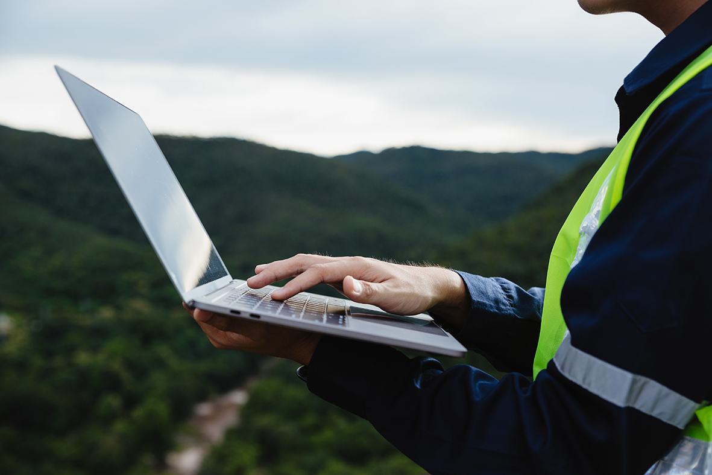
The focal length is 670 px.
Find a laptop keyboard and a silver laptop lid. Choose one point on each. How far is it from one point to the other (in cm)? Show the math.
Laptop keyboard: pixel (287, 306), depth ≈ 49.6 cm
Silver laptop lid: pixel (151, 191), depth ≈ 52.0 cm
Gap across the image ≈ 13.9 cm
Depth gap = 52.0 − 49.6 = 2.4 cm
Total distance = √(gap across the image² + depth gap²) = √(13.9² + 2.4²) = 14.1 cm
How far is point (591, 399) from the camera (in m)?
0.383
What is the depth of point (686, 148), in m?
0.364
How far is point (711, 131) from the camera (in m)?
0.361
